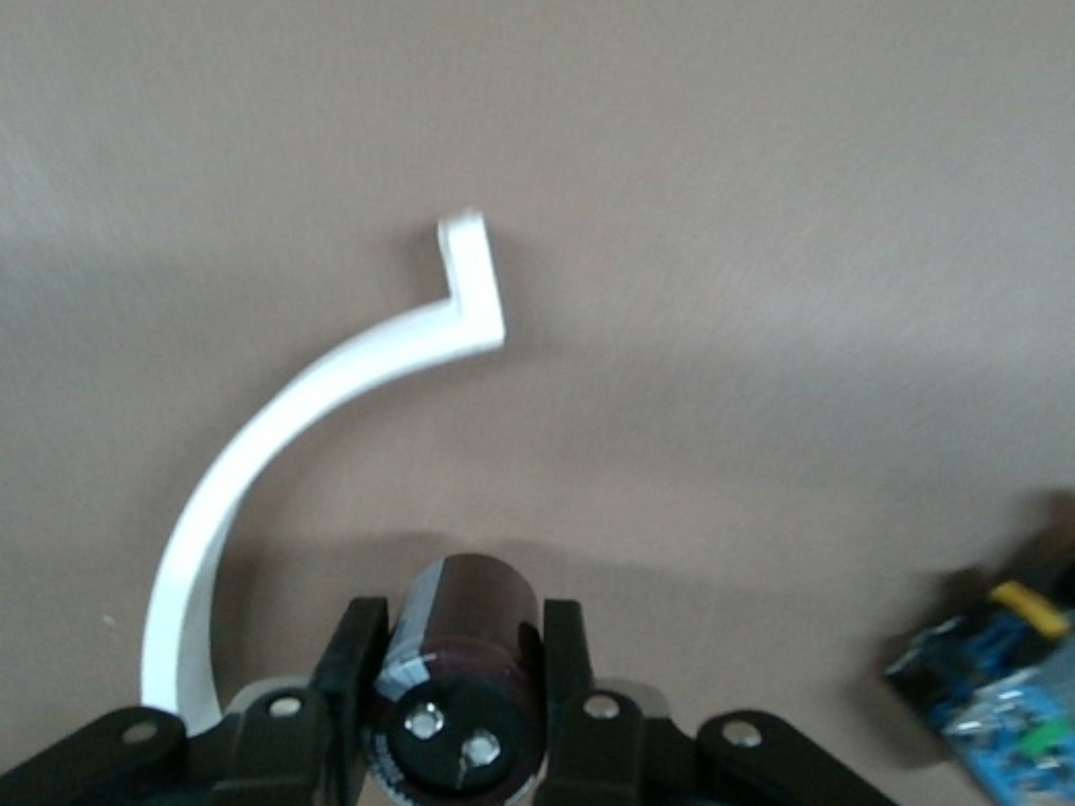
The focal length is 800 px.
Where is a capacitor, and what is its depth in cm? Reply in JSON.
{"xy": [453, 685], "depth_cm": 13.1}
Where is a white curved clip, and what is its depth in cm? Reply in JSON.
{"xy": [247, 451], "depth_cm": 15.7}
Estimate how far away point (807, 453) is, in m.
0.20
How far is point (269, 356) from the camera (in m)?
0.18
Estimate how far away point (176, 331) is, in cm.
17.8
